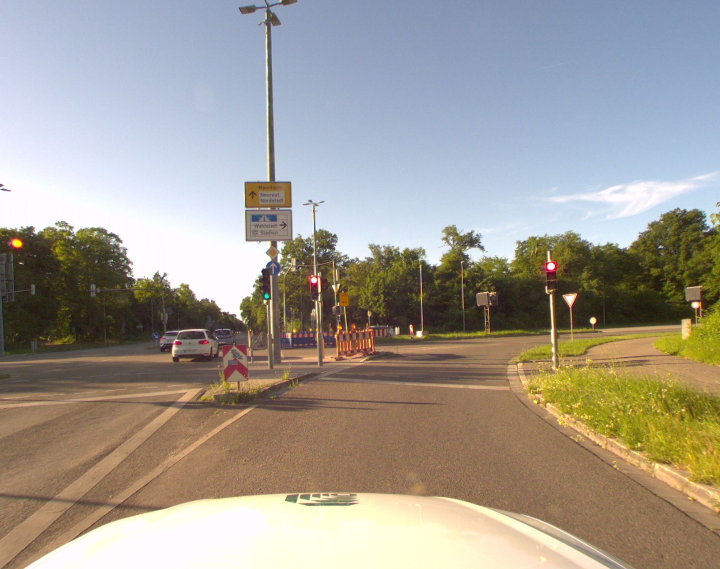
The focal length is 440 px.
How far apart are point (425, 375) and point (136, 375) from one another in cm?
918

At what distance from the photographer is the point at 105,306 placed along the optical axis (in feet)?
231

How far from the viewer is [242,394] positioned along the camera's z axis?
838cm

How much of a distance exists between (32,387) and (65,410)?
465 cm

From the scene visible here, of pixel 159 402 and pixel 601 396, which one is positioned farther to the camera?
pixel 159 402

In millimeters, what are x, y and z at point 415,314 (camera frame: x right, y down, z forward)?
(7957, 4642, 66660)

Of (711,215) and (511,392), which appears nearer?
(511,392)

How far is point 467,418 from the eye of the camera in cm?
708

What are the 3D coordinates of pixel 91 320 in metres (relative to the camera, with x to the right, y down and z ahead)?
(-43.27, 5.60, 66.02)

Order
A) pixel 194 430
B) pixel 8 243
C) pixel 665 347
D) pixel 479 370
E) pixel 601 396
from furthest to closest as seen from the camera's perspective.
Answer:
pixel 8 243
pixel 665 347
pixel 479 370
pixel 601 396
pixel 194 430

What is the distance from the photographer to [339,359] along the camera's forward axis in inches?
694

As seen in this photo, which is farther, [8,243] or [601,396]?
[8,243]

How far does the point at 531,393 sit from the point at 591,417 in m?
3.03

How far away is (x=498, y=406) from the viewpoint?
8.16 m

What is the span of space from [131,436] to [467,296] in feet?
217

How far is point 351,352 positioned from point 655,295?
84.5 meters

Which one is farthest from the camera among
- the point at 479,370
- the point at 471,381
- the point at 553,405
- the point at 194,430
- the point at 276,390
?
the point at 479,370

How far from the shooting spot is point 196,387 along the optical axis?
1039cm

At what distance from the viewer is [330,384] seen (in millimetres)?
10649

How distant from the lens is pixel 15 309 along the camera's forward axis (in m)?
49.3

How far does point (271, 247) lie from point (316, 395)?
9.49 metres

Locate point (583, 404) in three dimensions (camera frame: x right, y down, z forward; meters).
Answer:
(3.37, 1.83, 6.93)

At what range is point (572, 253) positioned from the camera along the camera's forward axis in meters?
78.5
